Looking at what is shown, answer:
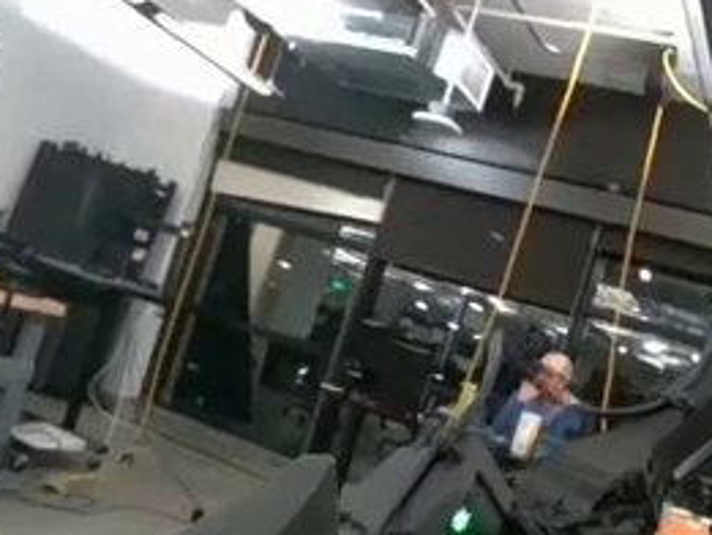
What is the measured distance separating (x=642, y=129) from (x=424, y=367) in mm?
1656

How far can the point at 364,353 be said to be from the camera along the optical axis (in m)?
4.618

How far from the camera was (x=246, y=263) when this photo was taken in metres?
5.112

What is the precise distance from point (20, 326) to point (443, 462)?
3400 millimetres

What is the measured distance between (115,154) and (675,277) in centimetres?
296.1

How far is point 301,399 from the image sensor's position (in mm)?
4811

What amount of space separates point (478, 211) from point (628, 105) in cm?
95.2

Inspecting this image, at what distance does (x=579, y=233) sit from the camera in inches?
176.42

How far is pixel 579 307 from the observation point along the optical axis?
172.86 inches

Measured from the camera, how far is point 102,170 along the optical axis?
472.3 centimetres

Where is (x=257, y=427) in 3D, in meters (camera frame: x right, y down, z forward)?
(-0.527, 0.881, 4.883)

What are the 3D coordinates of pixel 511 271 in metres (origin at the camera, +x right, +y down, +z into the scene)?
(0.817, 0.024, 4.564)

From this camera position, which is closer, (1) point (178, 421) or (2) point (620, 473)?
(2) point (620, 473)

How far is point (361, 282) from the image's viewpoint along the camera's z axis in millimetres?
4795

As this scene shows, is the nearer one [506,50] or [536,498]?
[536,498]

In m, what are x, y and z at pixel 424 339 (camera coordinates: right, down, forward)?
(0.363, 0.380, 4.580)

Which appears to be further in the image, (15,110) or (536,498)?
(15,110)

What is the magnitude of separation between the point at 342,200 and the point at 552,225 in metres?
1.189

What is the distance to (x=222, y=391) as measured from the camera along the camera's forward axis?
5022mm

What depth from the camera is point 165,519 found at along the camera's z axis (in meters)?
3.702

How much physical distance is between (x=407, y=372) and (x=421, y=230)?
798 mm
